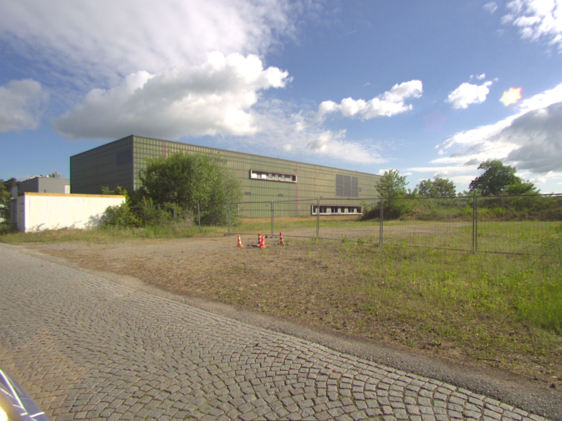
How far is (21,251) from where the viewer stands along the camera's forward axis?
13.9 metres

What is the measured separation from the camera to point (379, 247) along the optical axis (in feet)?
41.4

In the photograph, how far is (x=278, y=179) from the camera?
58.8m

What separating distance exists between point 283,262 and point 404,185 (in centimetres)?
4937

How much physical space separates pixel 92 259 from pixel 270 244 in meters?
5.98

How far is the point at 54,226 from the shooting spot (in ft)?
75.5

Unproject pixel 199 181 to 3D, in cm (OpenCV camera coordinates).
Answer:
(-665, -234, 2871)

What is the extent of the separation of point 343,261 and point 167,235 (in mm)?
14026

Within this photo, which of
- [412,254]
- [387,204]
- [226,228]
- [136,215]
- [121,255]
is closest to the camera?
[412,254]

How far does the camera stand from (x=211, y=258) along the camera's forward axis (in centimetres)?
1072

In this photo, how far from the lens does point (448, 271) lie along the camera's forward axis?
7455 millimetres

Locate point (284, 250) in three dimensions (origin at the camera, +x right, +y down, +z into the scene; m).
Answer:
(0.13, 1.34, 12.14)

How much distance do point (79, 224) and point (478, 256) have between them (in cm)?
2414

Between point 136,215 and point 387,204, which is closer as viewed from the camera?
point 136,215

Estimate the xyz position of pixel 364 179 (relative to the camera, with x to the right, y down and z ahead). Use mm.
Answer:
(19129, -6933, 79464)

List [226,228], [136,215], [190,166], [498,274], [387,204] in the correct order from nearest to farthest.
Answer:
[498,274]
[226,228]
[136,215]
[190,166]
[387,204]

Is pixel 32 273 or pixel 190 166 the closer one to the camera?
pixel 32 273

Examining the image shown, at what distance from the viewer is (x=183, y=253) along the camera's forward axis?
40.3 ft

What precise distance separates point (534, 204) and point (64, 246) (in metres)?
63.4

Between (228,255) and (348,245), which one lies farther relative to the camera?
(348,245)

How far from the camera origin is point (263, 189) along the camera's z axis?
56.2m

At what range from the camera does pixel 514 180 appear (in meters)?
76.7

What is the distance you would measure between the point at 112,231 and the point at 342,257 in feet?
60.3
